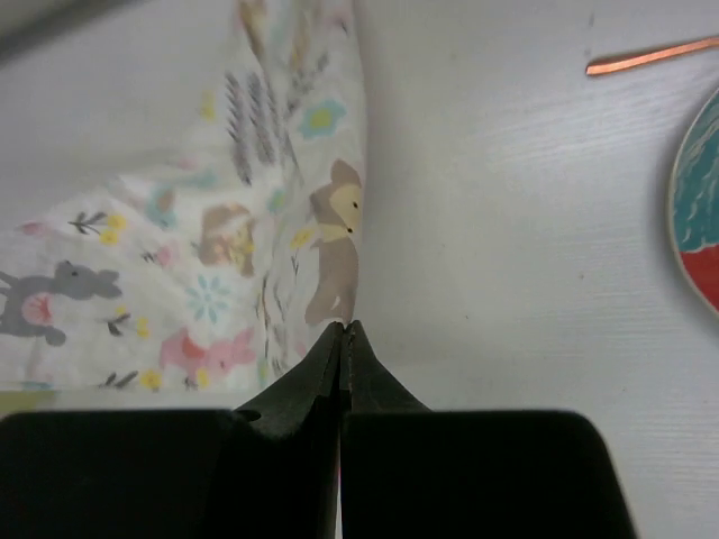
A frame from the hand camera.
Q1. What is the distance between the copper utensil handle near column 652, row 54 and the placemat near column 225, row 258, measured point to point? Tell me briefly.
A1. I get 386 mm.

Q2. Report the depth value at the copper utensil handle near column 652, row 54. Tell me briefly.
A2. I'd estimate 292 mm.

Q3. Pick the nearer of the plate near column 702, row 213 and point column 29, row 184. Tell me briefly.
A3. The plate near column 702, row 213 is the nearer one.

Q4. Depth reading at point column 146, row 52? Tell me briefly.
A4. About 455 mm.

